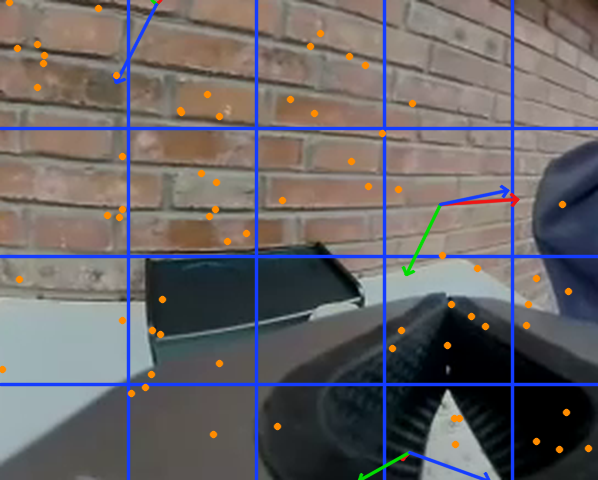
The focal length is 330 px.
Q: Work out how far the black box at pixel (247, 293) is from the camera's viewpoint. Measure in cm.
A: About 43.5 centimeters
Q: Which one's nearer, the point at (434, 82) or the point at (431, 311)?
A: The point at (431, 311)
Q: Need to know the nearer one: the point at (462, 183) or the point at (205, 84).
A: The point at (205, 84)
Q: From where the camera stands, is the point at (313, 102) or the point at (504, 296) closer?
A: The point at (313, 102)
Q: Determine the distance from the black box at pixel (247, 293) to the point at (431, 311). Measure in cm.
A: About 35.2 centimeters
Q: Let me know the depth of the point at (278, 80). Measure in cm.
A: About 42.1 centimeters
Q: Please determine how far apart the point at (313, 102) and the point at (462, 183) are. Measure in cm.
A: About 34.0 centimeters
